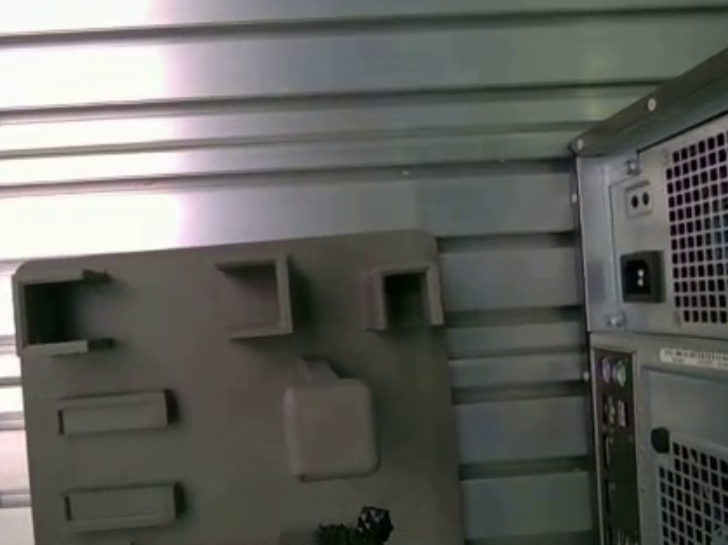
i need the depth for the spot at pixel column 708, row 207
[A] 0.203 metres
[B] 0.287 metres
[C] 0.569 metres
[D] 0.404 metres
B
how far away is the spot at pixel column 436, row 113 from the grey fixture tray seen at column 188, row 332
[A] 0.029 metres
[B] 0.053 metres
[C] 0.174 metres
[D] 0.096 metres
C
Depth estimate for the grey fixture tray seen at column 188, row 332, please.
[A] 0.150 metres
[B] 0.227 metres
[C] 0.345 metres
C
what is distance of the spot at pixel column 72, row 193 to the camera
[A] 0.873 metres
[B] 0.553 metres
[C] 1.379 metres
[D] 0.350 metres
D
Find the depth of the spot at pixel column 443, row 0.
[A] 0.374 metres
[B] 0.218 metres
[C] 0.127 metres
A
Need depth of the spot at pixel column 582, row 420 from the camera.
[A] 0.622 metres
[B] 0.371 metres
B
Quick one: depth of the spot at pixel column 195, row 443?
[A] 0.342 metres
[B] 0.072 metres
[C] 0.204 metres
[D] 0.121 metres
A
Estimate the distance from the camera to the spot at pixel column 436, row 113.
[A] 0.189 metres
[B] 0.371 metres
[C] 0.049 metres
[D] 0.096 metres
B
